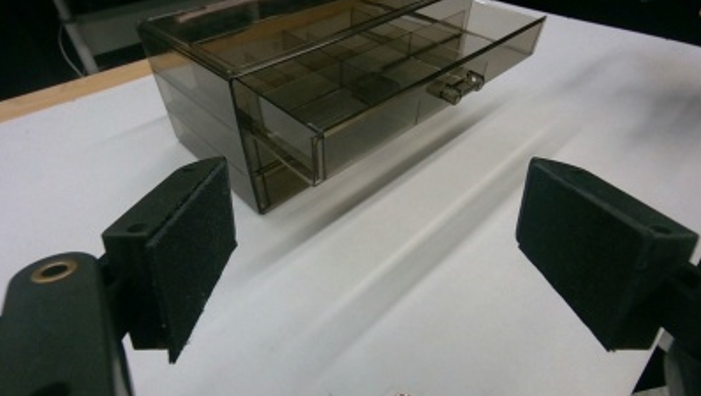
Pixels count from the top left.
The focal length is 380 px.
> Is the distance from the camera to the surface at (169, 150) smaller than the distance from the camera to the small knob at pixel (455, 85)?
no
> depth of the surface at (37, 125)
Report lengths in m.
0.362 m
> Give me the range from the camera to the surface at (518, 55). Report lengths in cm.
28.2 cm
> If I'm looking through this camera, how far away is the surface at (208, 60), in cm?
21.9 cm
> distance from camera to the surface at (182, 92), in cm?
26.5 cm
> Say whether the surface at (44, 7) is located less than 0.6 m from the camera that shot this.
no
